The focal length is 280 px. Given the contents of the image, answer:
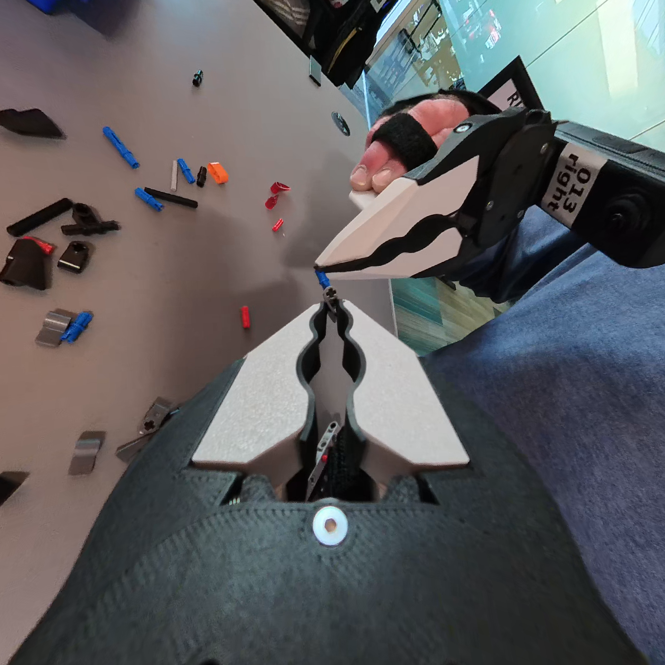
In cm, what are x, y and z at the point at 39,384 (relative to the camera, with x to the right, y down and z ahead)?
(-12.8, 2.3, 12.2)

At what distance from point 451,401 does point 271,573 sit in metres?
0.06

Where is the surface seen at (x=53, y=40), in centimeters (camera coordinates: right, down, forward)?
(-16.6, -17.4, 16.7)

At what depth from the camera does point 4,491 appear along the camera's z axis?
105 mm

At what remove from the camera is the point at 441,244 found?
17.8 centimetres

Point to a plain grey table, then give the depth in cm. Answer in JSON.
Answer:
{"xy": [223, 273], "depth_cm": 19.9}

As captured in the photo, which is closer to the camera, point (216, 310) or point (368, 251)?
point (368, 251)

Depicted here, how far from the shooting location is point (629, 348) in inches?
7.76

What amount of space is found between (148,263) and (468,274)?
0.35m

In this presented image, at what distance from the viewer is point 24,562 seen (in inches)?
4.17

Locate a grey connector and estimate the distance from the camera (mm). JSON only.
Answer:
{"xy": [330, 293], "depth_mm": 145}

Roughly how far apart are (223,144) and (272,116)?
92 millimetres

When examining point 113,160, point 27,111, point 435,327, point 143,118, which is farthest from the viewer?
point 435,327

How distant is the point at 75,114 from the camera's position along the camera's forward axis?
6.42 inches

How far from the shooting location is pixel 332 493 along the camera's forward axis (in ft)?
0.60

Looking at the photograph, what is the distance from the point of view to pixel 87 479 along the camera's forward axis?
0.406 feet

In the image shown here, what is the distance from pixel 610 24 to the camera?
173.2cm

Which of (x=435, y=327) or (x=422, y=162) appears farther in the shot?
(x=435, y=327)

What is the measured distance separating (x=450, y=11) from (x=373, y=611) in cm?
400.6

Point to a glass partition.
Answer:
(539, 46)
